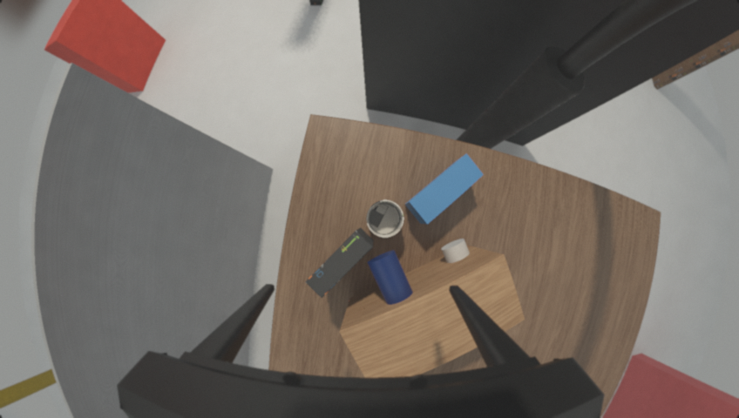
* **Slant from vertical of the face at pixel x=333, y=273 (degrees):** 90
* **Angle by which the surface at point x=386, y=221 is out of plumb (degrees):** 90
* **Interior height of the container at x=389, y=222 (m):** 0.036
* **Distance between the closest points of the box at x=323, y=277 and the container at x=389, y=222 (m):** 0.007
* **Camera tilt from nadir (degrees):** 3
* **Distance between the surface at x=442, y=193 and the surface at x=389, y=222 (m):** 0.072
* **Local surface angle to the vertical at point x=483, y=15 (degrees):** 0
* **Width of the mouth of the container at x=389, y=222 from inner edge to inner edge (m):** 0.036
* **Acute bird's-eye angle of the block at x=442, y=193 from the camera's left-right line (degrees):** 39
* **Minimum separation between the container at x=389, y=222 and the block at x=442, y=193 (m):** 0.011
